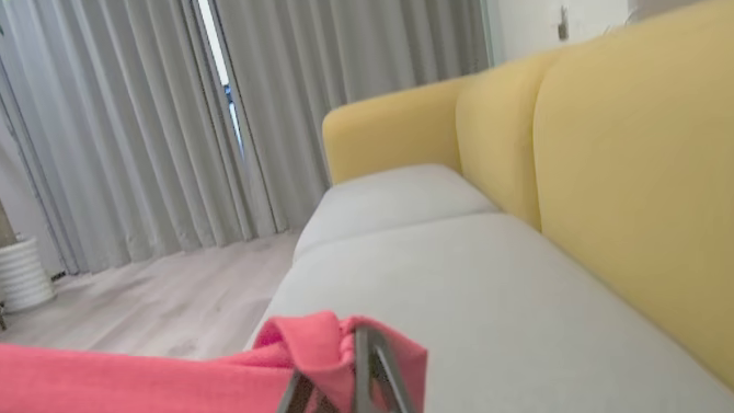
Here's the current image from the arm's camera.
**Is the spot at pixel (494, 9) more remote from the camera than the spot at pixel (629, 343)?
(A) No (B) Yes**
B

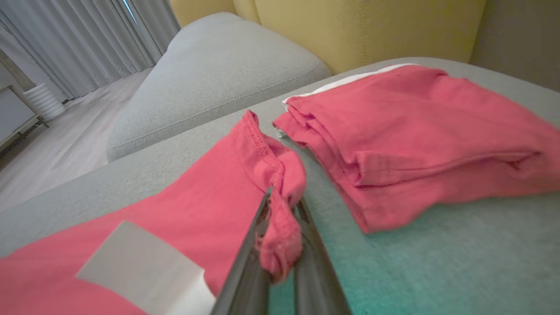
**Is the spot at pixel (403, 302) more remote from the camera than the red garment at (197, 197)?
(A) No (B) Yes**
A

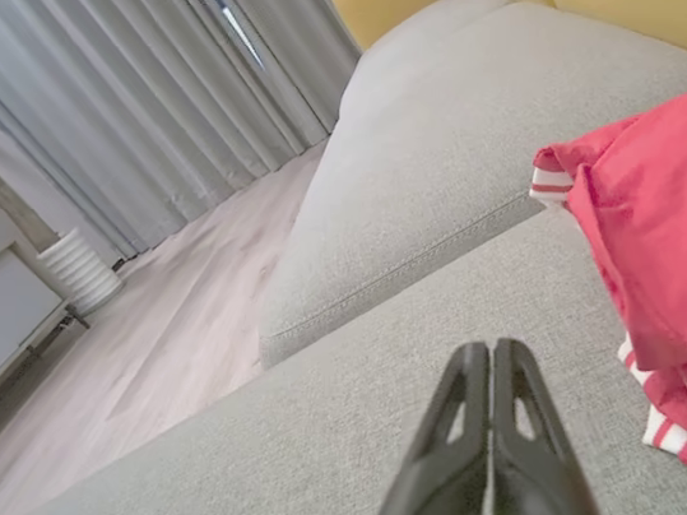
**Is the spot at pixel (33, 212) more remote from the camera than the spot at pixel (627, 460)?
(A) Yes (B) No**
A

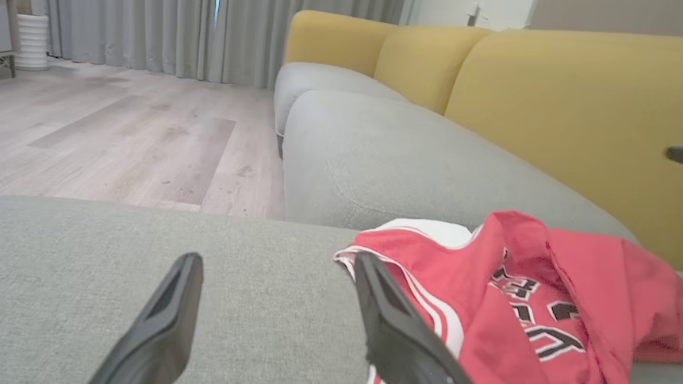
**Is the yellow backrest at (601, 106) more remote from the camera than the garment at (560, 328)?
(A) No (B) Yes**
B

